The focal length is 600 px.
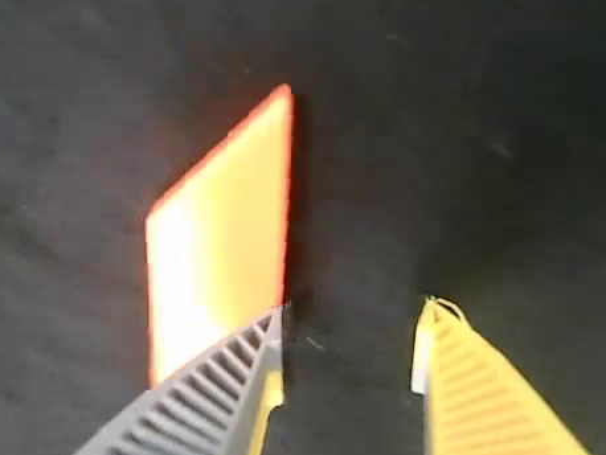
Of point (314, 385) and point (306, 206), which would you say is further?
point (314, 385)

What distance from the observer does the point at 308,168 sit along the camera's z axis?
4.84 inches

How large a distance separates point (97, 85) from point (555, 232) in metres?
0.099

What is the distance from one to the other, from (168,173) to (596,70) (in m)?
0.086

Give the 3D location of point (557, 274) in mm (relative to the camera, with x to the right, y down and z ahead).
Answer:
(58, 11, 136)

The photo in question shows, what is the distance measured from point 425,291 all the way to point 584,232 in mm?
37

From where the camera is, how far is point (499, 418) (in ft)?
0.310

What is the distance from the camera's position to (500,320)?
0.464 feet

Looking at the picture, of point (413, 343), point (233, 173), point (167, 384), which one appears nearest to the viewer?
point (167, 384)

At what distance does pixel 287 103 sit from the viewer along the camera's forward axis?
0.381 ft

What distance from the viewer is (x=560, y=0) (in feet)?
0.358

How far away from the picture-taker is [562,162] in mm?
123

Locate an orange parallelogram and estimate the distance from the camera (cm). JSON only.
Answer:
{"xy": [221, 236], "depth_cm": 12.9}

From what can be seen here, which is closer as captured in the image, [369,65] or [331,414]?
[369,65]

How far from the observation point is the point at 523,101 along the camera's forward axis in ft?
0.386

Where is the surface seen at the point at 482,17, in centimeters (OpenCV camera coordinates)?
(3.3, -3.8, 11.0)

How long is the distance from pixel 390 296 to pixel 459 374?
0.113 feet

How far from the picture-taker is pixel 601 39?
11.2 centimetres
